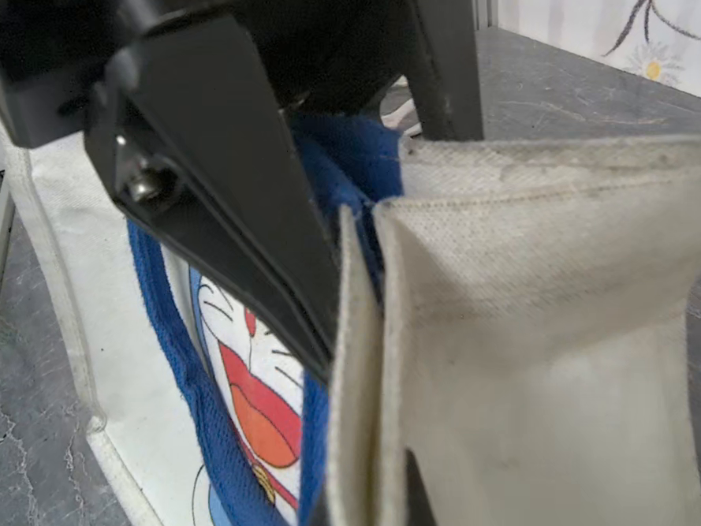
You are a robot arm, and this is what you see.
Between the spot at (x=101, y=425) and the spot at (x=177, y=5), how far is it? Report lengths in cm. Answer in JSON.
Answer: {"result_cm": 34}
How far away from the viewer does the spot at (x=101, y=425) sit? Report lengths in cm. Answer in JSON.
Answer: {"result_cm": 37}
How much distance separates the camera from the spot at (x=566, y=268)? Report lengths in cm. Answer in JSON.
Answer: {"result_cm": 9}
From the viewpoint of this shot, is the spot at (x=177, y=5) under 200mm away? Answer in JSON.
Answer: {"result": true}
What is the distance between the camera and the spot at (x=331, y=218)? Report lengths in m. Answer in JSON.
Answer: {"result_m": 0.10}
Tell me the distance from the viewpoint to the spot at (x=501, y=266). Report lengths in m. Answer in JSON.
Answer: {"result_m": 0.09}
